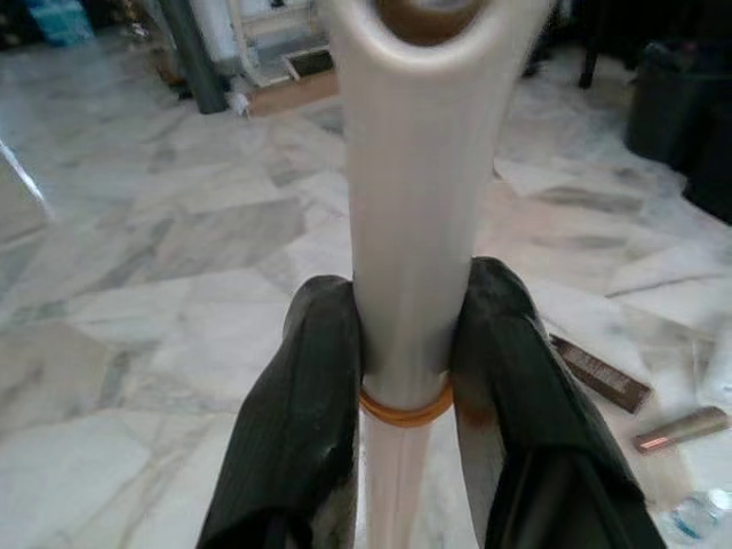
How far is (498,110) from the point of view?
62mm

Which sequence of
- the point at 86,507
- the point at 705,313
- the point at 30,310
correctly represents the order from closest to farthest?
the point at 86,507 → the point at 705,313 → the point at 30,310

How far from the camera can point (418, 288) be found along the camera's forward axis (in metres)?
0.07

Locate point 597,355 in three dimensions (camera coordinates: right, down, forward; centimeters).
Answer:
(44.8, 16.2, 91.8)

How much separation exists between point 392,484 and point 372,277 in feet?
0.28

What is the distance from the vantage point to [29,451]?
0.89 meters

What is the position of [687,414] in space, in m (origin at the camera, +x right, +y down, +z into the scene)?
(0.554, 0.247, 0.812)

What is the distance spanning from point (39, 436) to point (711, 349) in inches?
52.05

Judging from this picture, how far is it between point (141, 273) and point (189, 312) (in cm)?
23.6

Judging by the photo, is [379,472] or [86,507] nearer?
[379,472]

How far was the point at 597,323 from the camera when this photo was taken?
971 mm

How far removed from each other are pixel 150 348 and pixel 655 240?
121.8cm

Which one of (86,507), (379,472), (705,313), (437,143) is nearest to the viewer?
(437,143)

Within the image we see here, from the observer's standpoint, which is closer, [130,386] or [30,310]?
[130,386]

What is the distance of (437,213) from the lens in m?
0.07

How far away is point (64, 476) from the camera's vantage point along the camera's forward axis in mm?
851

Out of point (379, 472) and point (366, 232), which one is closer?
point (366, 232)

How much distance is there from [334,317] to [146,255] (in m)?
1.37

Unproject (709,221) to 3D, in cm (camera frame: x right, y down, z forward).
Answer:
(84.9, -13.1, 116.3)

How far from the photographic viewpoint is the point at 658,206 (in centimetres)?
122.4

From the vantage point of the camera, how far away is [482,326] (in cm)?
7.9

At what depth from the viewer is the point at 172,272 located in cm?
122.7

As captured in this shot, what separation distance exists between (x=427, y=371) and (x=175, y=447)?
0.91m
